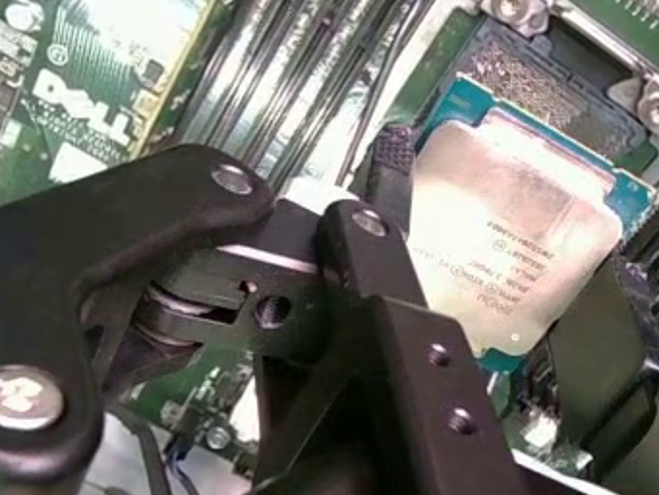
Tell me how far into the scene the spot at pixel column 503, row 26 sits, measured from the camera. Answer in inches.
Roughly 7.3 in.

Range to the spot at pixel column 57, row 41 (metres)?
Somewhere near 0.207 m.

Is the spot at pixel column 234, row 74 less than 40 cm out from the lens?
Yes.

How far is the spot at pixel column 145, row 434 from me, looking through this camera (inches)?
9.7 in, roughly.

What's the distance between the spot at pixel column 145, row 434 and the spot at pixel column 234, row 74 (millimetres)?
117 mm

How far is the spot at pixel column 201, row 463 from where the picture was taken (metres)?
The spot at pixel column 201, row 463 sits about 0.270 m away.

